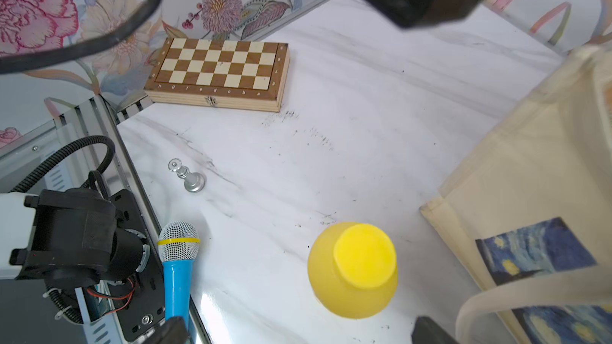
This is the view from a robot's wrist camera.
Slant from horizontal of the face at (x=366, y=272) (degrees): 2 degrees
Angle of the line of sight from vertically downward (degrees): 26 degrees
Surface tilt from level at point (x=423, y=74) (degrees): 0 degrees
